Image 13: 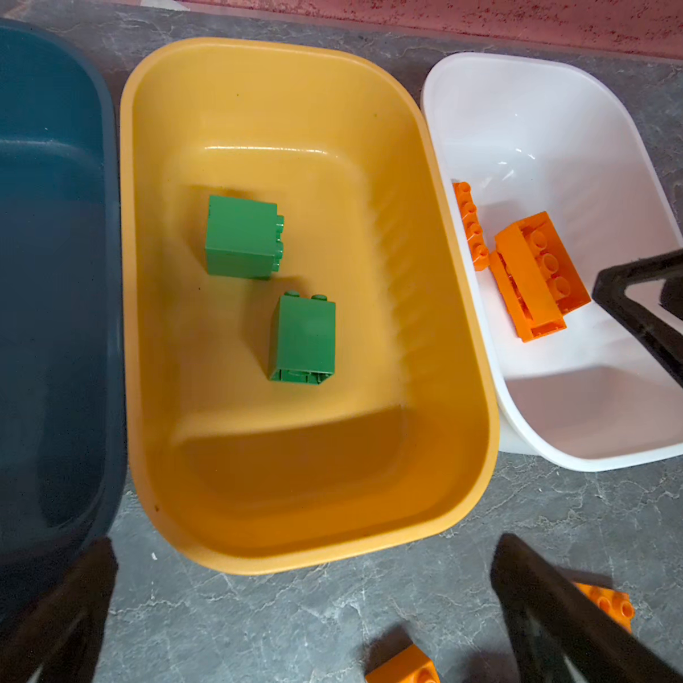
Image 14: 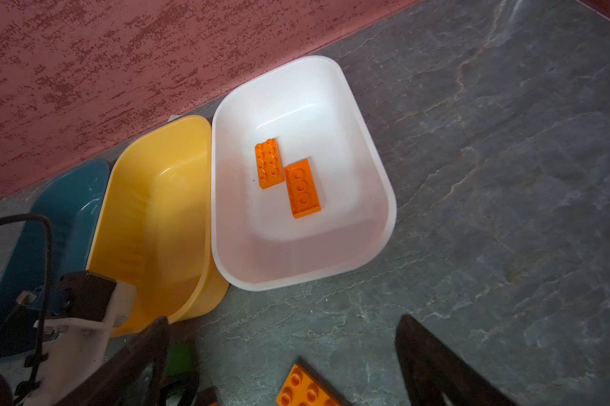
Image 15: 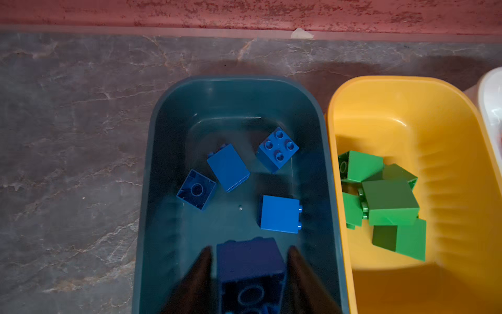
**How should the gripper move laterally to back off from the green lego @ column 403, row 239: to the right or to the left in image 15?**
left

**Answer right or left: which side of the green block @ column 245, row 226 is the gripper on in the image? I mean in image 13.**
right

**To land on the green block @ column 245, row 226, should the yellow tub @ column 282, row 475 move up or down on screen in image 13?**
up

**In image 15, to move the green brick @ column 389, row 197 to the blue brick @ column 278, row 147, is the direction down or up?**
up

